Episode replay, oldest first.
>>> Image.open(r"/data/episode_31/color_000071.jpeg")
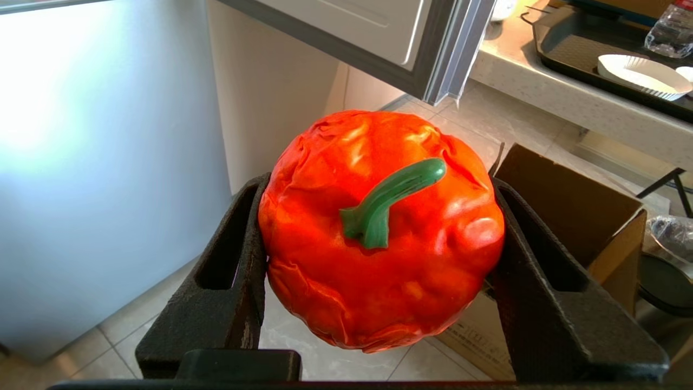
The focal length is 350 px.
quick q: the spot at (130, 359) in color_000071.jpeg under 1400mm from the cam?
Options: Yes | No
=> Yes
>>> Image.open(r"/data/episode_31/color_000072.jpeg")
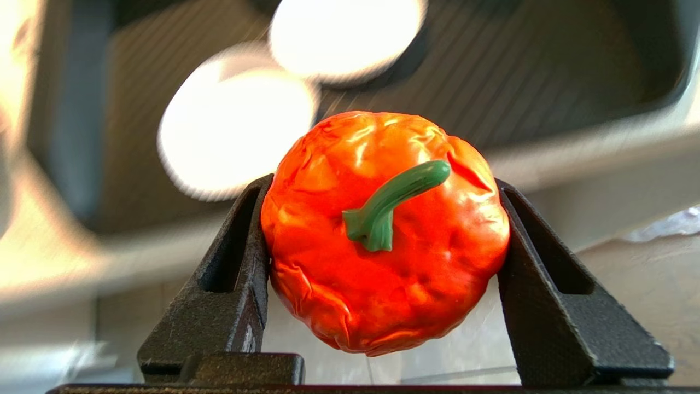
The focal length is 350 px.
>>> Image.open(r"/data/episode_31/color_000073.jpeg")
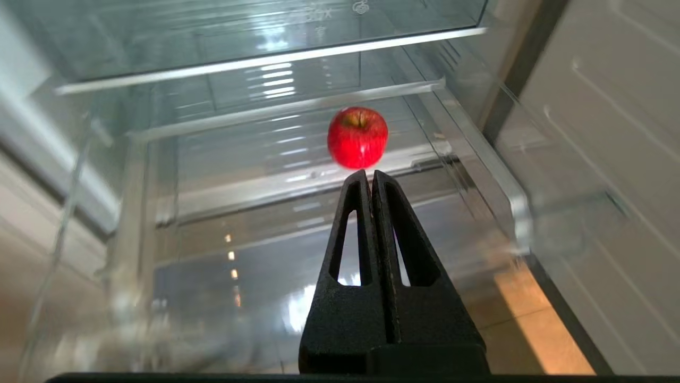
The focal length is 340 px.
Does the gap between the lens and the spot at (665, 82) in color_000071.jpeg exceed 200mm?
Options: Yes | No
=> Yes
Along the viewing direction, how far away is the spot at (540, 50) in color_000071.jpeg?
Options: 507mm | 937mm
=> 507mm
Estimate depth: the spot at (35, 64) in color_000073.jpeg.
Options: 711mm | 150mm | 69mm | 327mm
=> 327mm
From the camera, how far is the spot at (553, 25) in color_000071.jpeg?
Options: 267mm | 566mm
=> 566mm
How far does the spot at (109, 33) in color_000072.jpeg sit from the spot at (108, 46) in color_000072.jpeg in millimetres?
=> 13mm
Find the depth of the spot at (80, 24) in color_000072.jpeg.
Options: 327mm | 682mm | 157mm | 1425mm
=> 327mm
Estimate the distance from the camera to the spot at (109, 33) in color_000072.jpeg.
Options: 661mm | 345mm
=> 345mm
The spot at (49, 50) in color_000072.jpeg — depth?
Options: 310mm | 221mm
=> 310mm
